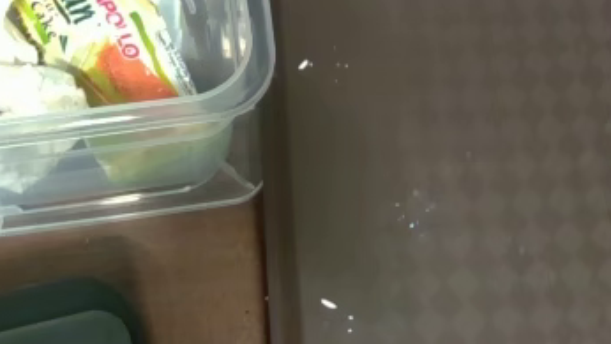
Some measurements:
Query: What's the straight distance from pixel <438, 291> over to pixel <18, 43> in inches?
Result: 8.1 in.
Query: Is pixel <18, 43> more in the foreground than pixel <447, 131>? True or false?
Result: True.
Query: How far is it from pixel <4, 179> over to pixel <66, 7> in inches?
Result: 3.2 in.
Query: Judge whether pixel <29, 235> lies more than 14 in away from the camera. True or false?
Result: False.
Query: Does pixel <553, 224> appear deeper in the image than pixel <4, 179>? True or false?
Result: True.
